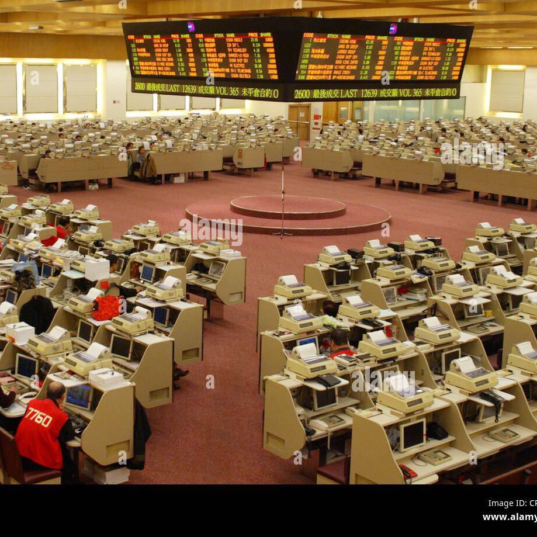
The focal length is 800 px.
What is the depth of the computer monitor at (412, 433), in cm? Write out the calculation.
Edges: (425, 419), (399, 450)
True size ≈ 32.9 cm
Size in pixels = √((425 − 399)² + (450 − 419)²) = 40 px
Depth = focal length × true size ÷ size in pixels = 800 × 32.9 ÷ 40 = 658.0 cm
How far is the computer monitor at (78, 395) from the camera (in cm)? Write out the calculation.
Edges: (66, 396), (92, 396)
True size ≈ 24.0 cm
Size in pixels = 92 − 66 = 26 px
Depth = focal length × true size ÷ size in pixels = 800 × 24.0 ÷ 26 = 738.5 cm
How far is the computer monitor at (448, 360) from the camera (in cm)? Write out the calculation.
Edges: (461, 350), (440, 372)
True size ≈ 32.0 cm
Size in pixels = √((461 − 440)² + (372 − 350)²) = 30 px
Depth = focal length × true size ÷ size in pixels = 800 × 32.0 ÷ 30 = 853.3 cm
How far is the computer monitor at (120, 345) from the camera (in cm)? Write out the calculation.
Edges: (120, 335), (120, 358)
True size ≈ 24.1 cm
Size in pixels = 358 − 335 = 23 px
Depth = focal length × true size ÷ size in pixels = 800 × 24.1 ÷ 23 = 838.3 cm
